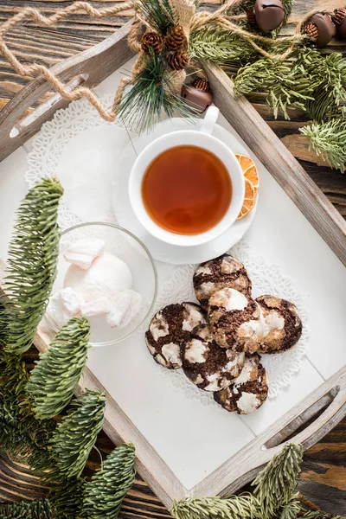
true width of the white teacup near [191, 141] = 10 cm
the glass bowl near [132, 261] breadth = 11 cm
the chocolate crinkle cookie near [235, 321] width, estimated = 6 cm
length estimate for the evergreen sprig near [59, 369] = 9 cm
depth of the white teacup near [191, 141] = 79 cm
the white saucer near [135, 223] span across = 13 cm
